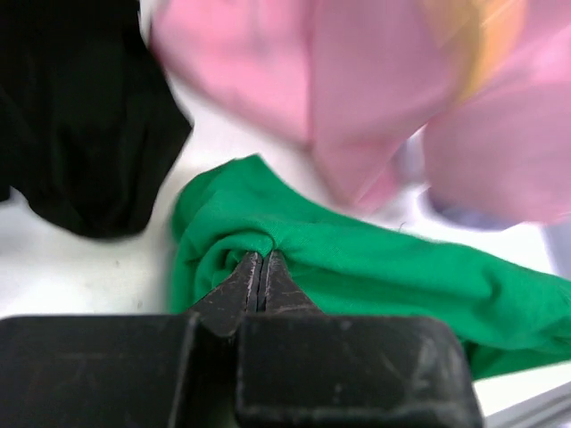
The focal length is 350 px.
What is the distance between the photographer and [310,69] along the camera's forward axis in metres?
0.426

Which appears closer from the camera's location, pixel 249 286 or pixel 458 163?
pixel 249 286

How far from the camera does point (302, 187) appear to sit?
18.39 inches

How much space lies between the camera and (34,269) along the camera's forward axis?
318 millimetres

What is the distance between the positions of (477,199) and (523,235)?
0.443 m

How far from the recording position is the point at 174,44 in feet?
1.334

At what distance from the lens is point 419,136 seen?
30.9 centimetres

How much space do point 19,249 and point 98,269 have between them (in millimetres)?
70

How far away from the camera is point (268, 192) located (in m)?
0.266

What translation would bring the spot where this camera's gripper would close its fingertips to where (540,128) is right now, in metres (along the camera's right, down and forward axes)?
(0.191, -0.080, 0.096)

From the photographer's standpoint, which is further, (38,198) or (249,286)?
(38,198)

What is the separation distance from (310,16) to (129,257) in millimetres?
345

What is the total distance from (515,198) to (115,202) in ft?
1.178

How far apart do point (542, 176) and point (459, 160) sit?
0.193 feet

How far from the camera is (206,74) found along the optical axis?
1.391 feet

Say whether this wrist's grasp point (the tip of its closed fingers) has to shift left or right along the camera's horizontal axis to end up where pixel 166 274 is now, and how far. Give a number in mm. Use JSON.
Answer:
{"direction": "left", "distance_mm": 112}

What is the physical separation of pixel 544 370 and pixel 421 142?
0.489 meters

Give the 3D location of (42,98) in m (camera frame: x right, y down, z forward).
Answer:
(-0.218, -0.110, 0.320)

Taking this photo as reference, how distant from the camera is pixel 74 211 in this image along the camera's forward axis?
0.336 m

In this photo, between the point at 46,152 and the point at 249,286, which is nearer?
the point at 249,286

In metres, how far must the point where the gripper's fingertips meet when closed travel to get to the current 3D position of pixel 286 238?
0.012

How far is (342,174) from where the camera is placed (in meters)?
0.412

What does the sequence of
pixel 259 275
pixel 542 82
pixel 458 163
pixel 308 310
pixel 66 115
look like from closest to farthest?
pixel 308 310, pixel 259 275, pixel 542 82, pixel 458 163, pixel 66 115

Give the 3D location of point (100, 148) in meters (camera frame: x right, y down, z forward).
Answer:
(-0.185, -0.071, 0.360)

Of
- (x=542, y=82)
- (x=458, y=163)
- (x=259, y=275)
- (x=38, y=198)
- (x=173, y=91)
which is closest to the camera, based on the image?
(x=259, y=275)

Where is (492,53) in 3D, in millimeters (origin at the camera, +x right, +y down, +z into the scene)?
(156, -119, 253)

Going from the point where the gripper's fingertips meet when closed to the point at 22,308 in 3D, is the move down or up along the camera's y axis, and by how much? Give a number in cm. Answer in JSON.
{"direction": "down", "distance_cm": 6.3}
